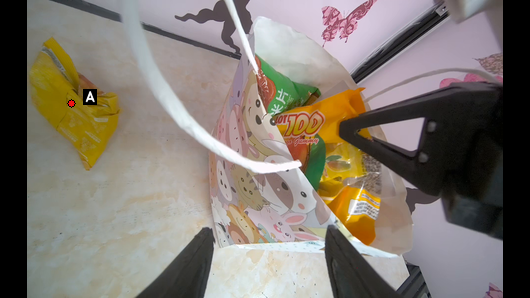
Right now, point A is 29.2 cm from the gripper tips.
